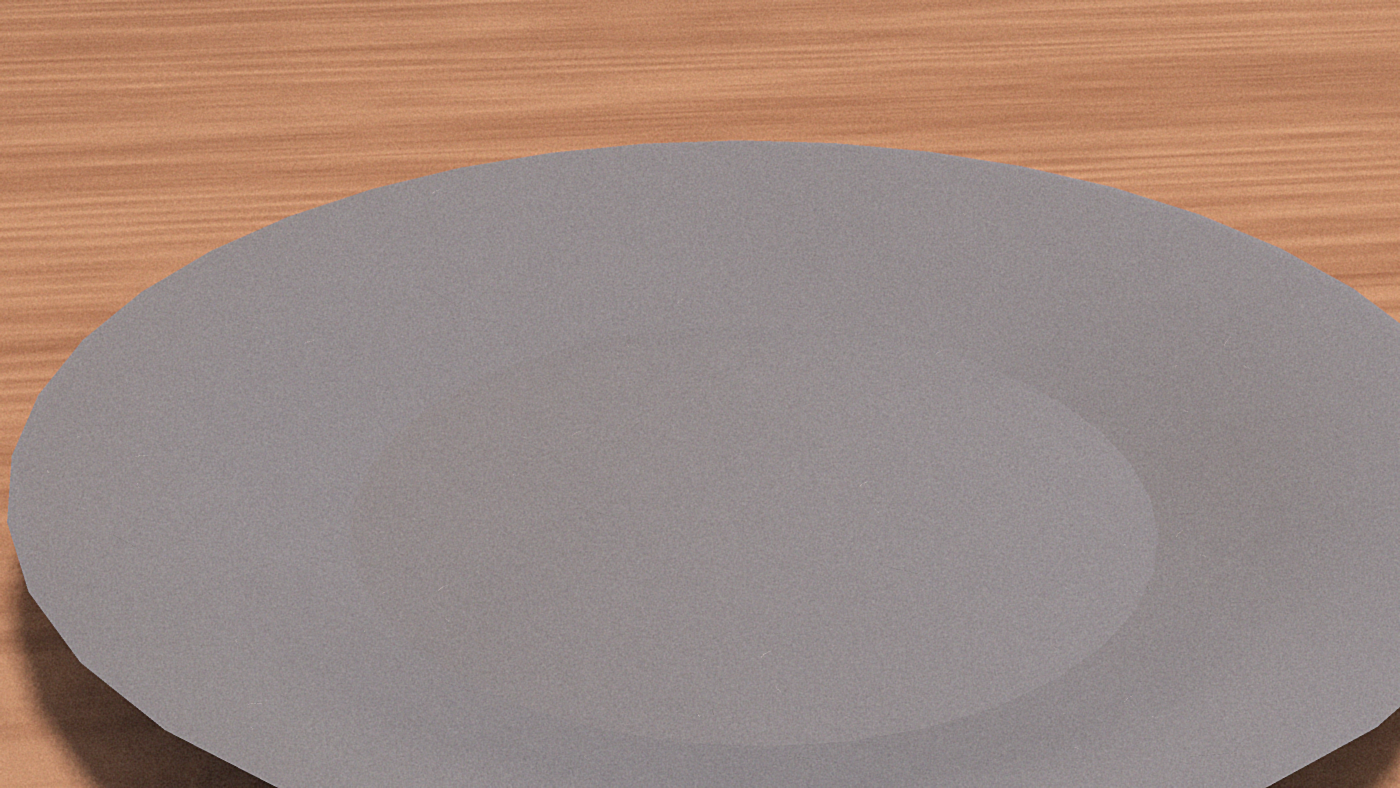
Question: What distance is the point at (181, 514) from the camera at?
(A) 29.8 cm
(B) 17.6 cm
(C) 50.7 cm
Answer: (A) 29.8 cm

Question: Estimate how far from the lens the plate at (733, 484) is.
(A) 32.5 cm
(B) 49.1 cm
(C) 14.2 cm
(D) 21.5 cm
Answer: (A) 32.5 cm

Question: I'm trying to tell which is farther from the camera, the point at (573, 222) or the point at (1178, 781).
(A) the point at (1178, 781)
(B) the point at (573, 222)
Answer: (B) the point at (573, 222)

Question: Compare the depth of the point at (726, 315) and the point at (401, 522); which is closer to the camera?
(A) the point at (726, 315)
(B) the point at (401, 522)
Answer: (B) the point at (401, 522)

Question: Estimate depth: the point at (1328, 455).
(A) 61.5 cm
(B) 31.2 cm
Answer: (B) 31.2 cm

